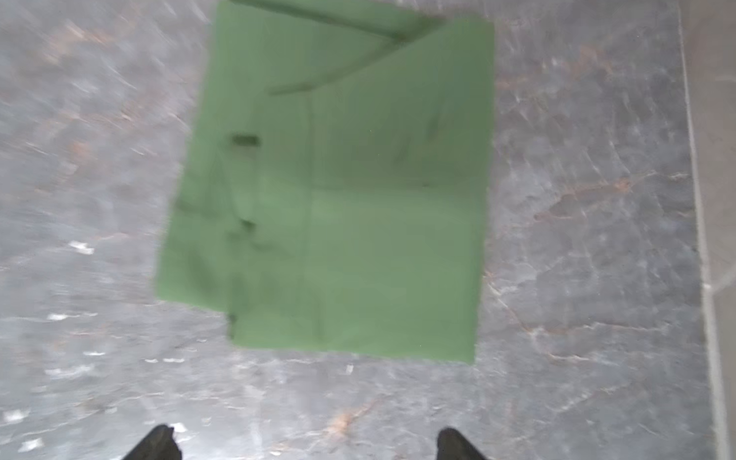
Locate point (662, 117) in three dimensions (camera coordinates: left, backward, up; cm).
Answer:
(-22.2, -30.9, 7.9)

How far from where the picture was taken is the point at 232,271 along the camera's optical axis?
23.7 cm

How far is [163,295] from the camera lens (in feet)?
0.747

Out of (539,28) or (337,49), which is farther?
(539,28)

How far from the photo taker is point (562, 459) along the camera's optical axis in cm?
25.9

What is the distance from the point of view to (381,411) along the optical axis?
0.795 feet

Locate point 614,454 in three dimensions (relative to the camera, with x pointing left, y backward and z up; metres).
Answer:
(-0.173, -0.266, -0.152)

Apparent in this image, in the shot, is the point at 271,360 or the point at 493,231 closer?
the point at 271,360

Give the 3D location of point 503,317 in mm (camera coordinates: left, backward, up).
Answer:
(-97, -266, -62)

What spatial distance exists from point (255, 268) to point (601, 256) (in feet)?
0.859

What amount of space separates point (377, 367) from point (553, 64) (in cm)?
26.1

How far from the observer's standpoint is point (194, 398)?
0.727ft

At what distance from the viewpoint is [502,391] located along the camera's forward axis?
25.9 centimetres

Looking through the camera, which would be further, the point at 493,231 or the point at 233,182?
the point at 493,231

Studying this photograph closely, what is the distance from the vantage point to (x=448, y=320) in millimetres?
259

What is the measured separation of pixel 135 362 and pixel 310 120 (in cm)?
21.9

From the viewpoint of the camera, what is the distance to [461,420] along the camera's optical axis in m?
0.251

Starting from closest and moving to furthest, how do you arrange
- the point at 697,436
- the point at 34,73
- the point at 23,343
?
the point at 23,343 < the point at 34,73 < the point at 697,436

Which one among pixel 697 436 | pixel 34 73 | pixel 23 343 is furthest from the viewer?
pixel 697 436

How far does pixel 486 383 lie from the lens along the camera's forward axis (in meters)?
0.258

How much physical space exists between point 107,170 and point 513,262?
0.322 metres

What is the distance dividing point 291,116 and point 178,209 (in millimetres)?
111

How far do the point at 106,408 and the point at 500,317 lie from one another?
302mm
